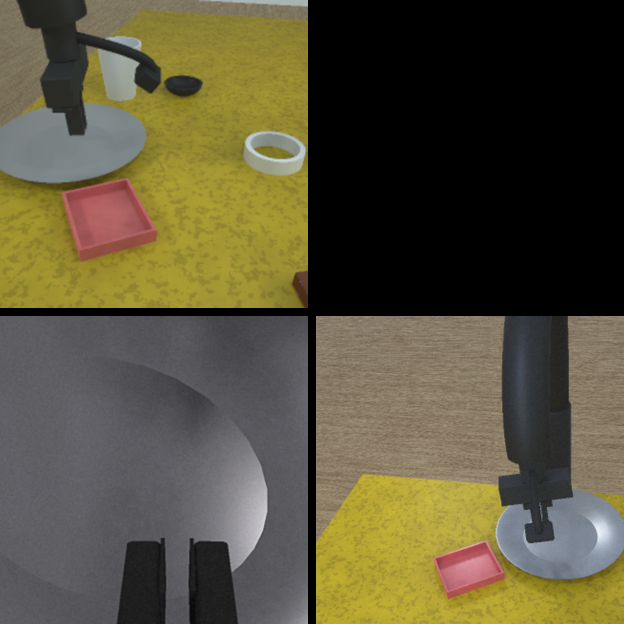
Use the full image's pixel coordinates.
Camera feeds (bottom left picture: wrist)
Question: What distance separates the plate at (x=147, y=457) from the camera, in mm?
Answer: ~158 mm

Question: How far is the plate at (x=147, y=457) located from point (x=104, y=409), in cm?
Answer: ~2.6 cm

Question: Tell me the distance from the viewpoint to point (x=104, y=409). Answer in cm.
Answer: ~14.7 cm

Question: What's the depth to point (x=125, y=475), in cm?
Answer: ~16.5 cm

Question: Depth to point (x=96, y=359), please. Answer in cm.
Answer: ~13.5 cm

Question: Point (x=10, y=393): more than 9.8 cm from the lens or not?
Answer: yes

